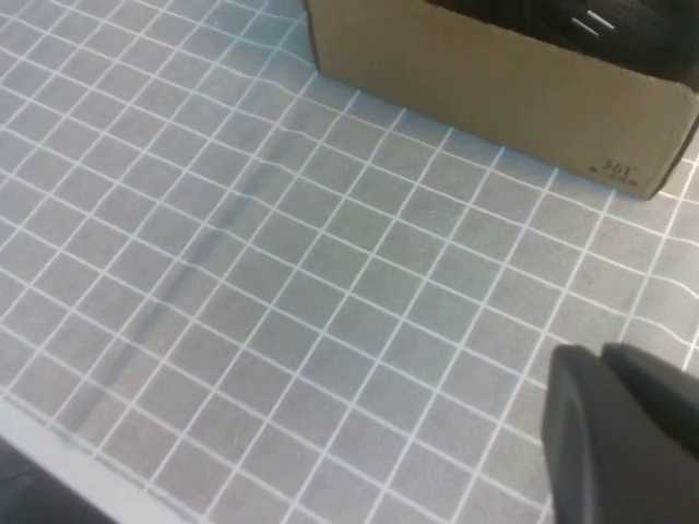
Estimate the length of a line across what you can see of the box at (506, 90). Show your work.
Actual size ~ 30.7 cm
Edge pixels: (310, 27), (684, 148)
Size in pixels = sqrt((684 - 310)**2 + (148 - 27)**2) = 393 px
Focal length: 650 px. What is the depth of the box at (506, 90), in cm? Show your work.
Distance = focal length * actual size / size in pixels = 650 * 30.7 / 393 = 50.8 cm
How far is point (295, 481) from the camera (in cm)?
45.3
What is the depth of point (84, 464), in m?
0.473
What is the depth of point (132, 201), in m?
0.579
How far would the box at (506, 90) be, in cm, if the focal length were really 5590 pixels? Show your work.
Distance = focal length * actual size / size in pixels = 5590 * 30.7 / 393 = 436.7 cm
